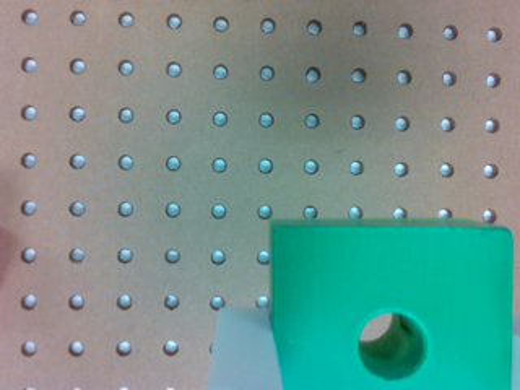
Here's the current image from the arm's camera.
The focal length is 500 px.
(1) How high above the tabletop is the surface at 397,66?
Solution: 0.0 cm
